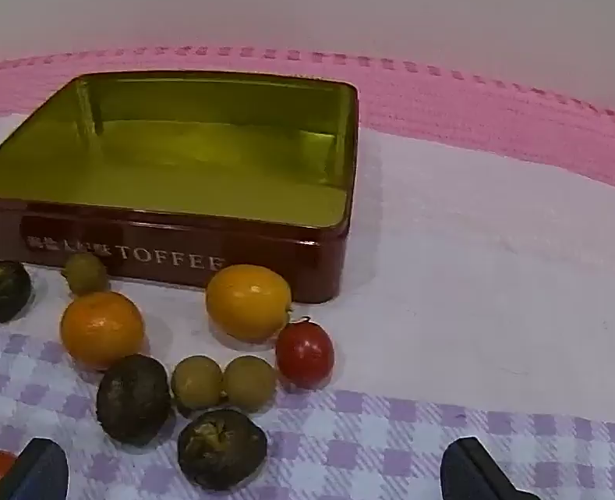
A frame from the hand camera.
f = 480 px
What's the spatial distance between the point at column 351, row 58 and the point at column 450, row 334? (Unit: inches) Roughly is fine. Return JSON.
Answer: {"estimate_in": 14}
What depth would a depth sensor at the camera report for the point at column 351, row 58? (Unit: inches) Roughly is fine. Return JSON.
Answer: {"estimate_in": 20}
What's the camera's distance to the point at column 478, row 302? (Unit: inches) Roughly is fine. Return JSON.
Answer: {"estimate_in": 10}
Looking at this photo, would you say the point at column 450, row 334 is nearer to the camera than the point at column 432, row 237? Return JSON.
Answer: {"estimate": true}
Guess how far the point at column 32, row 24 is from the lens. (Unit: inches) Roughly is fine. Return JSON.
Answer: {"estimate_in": 20}
